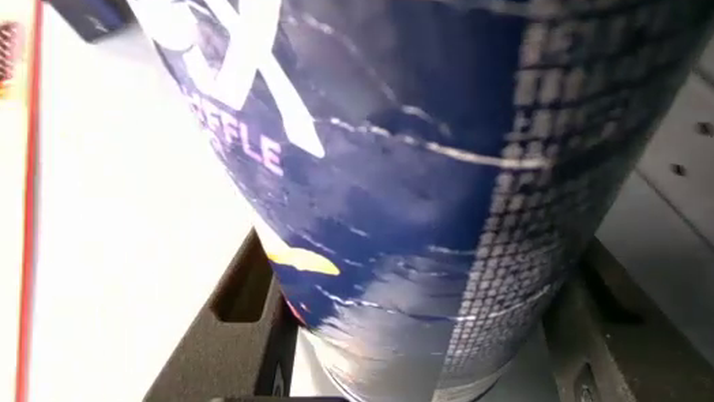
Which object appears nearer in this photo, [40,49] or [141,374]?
[141,374]

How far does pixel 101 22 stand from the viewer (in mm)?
338

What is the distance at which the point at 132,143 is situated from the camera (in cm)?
27.3

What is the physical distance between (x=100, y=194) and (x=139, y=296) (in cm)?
7.5

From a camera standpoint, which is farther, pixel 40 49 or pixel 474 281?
pixel 40 49

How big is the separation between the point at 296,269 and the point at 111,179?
233 mm

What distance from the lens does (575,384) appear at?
0.087m

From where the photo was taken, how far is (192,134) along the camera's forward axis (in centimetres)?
26.6

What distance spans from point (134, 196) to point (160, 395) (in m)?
0.201

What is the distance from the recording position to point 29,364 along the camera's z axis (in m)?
0.212

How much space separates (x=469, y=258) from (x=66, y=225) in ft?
0.852

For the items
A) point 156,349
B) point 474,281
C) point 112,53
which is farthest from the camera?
point 112,53

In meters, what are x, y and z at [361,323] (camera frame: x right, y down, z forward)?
(0.001, 0.021, 0.075)

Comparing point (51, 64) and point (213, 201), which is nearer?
point (213, 201)

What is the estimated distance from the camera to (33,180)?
0.277 meters

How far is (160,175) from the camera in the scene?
0.837ft

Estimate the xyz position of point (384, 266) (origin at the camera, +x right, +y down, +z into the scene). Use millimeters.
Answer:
(4, 9, 60)

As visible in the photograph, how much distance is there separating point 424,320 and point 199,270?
0.170m

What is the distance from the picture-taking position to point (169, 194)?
0.246 metres

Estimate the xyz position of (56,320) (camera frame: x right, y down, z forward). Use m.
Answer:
(-0.143, 0.057, 0.221)

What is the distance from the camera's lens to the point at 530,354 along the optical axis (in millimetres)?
164

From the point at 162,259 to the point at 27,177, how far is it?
124 millimetres

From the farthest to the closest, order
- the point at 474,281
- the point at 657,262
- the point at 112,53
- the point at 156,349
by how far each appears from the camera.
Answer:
the point at 112,53, the point at 156,349, the point at 657,262, the point at 474,281
